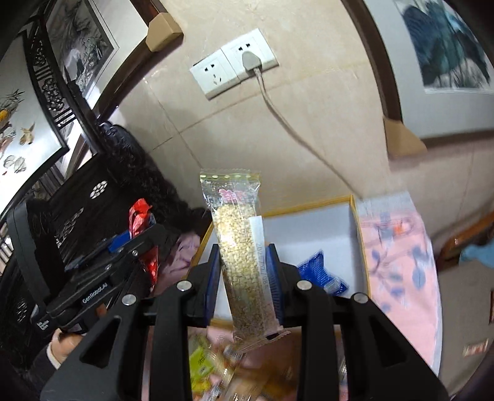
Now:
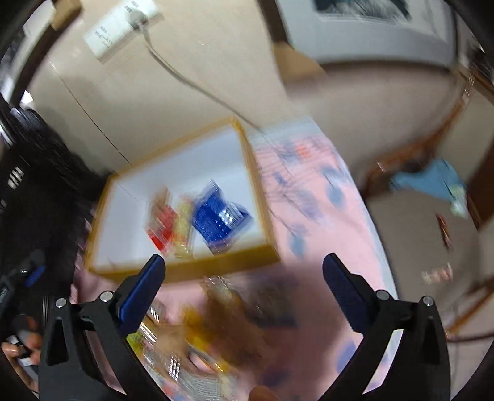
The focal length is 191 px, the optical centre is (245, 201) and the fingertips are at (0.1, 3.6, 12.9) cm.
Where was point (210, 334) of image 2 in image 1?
[287, 387]
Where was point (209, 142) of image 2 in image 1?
[322, 214]
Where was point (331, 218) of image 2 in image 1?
[410, 298]
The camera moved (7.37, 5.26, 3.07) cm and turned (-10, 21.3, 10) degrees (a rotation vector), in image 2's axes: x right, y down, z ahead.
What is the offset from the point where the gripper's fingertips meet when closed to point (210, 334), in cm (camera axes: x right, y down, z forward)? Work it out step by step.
Same point in image 1: (287, 387)
Lens distortion: too large to triangulate
Estimated depth ~ 21.3 cm
Right of the camera ~ -4.9 cm
Down from the camera ~ 18.4 cm
From the fingertips = (right, down, depth) - fingertips = (-4.9, 18.4, 21.3) - (0.1, 3.6, 12.9) = (-5.0, 14.8, 8.4) cm
Between the fingers? no
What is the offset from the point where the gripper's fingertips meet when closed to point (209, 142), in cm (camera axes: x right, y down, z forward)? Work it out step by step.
Same point in image 1: (322, 214)
Lens distortion: too large to triangulate
Estimated depth ~ 33.7 cm
Right of the camera ~ -6.7 cm
Down from the camera ~ -10.9 cm
From the fingertips = (right, down, depth) - fingertips = (-6.7, -10.9, 33.7) - (0.1, 3.6, 12.9) = (-6.8, -14.5, 20.8) cm
Between the fingers? no
